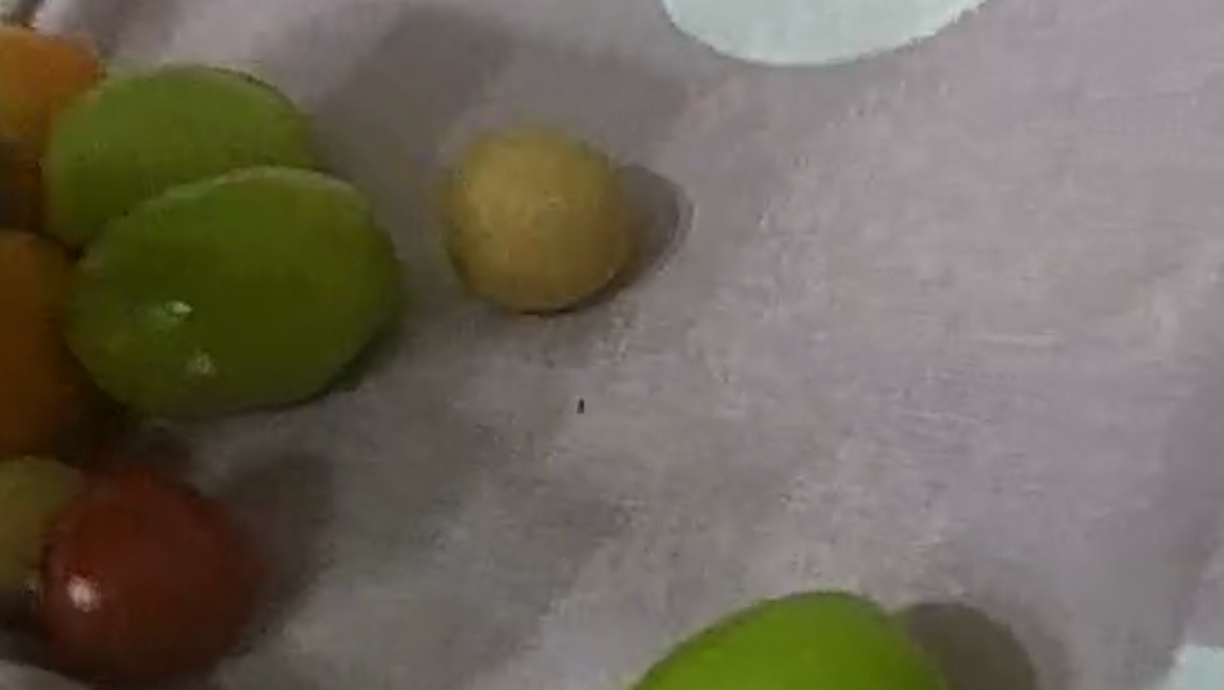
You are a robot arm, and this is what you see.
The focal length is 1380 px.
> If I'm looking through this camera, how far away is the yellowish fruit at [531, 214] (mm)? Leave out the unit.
189
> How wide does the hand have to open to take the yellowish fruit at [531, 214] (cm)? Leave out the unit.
2.8
